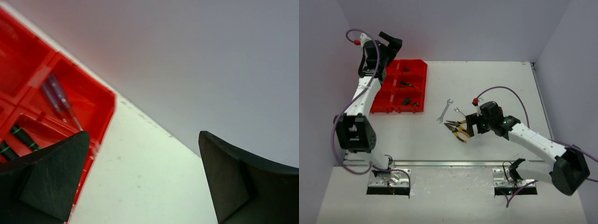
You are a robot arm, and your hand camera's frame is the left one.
Q1. How far are the tips of the gripper jaws from the blue-red screwdriver at column 57, row 98?
A) 279 mm B) 132 mm C) 589 mm
A1. A) 279 mm

Q2. How far are the tips of the gripper jaws from the tray at column 100, row 99?
A) 467 mm B) 283 mm C) 771 mm
A2. B) 283 mm

